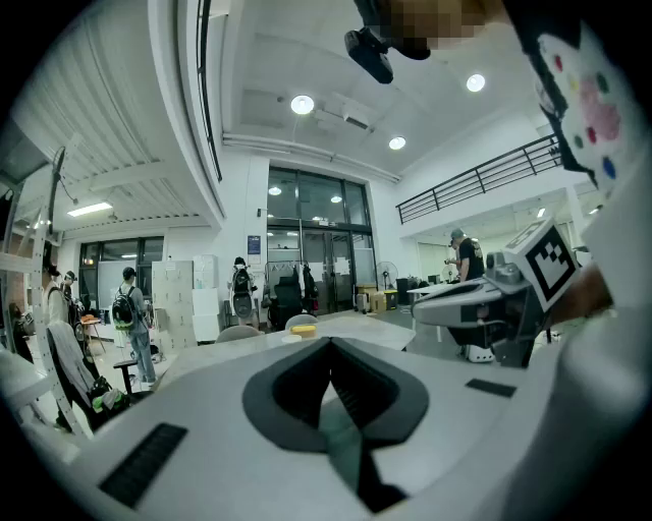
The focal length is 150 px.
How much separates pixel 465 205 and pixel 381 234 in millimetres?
2609

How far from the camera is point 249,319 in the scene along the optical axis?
2.851m

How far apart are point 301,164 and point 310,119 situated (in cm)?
128.4

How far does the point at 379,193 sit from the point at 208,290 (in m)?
5.743

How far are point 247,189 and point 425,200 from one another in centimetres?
526.8

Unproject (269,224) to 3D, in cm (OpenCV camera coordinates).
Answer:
(-141.4, -92.2, 367.8)

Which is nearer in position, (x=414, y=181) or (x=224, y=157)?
(x=224, y=157)

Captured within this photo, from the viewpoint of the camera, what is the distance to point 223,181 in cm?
312.8

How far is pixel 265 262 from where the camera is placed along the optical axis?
3.344 m

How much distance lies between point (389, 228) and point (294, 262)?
3.462 metres

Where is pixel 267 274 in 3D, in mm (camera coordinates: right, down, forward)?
(-1312, 299, 3326)

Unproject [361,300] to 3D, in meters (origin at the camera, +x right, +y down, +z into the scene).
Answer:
(0.927, 1.048, 3.918)

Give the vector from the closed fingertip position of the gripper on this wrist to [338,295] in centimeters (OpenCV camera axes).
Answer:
(35.4, 92.4, 414.1)

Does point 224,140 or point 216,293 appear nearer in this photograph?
point 216,293

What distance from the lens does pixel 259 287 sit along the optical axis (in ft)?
10.530

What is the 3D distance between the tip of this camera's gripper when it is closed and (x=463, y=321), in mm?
129

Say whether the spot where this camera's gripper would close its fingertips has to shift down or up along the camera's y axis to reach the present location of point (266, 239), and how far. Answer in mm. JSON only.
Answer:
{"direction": "up", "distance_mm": 552}

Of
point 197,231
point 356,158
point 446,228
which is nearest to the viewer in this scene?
point 197,231

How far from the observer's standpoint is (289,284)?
2.772m

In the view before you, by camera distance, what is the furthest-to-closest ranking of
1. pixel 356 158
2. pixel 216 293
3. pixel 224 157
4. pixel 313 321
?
pixel 356 158 → pixel 224 157 → pixel 216 293 → pixel 313 321

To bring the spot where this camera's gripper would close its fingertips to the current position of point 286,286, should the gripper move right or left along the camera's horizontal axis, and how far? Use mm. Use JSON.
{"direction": "left", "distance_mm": 719}

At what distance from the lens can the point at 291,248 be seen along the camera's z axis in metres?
3.874

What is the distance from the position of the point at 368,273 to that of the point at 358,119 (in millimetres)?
4255

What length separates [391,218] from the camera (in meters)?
5.163

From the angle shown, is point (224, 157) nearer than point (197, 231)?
No

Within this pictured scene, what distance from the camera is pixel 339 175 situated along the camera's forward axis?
4711 millimetres

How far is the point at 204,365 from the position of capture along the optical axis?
472 millimetres
